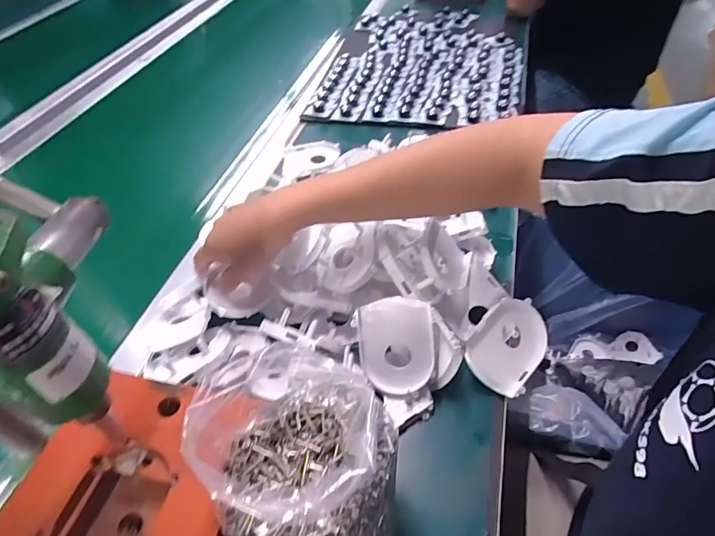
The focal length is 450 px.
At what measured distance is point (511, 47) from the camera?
0.831 meters

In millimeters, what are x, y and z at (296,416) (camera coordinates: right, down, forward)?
(-41, 102, 311)

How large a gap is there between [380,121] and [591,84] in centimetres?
68.5

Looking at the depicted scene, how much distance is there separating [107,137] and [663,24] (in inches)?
52.68

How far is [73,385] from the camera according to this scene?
229 mm

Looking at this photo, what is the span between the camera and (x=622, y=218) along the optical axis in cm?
29.5

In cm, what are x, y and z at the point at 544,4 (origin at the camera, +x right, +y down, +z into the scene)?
(35.6, -50.3, 86.1)

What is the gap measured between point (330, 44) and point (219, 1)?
2.062 ft

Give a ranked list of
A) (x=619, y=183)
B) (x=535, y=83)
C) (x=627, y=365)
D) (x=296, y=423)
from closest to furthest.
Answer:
(x=619, y=183), (x=296, y=423), (x=627, y=365), (x=535, y=83)

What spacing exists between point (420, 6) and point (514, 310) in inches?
33.59

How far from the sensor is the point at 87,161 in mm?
944

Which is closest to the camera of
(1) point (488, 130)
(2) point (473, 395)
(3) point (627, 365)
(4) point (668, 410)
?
(4) point (668, 410)

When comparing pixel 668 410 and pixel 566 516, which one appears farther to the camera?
pixel 566 516

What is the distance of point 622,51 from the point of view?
110.5 cm

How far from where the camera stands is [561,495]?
1.542 ft

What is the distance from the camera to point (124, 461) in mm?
332

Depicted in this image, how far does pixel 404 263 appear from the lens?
1.362ft

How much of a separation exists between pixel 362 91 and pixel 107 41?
1218 mm

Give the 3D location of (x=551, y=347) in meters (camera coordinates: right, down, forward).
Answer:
(0.383, 0.156, 0.888)

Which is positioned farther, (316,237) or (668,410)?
(316,237)

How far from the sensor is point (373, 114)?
0.739m

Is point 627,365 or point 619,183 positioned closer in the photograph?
point 619,183

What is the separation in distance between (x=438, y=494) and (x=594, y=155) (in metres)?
0.283
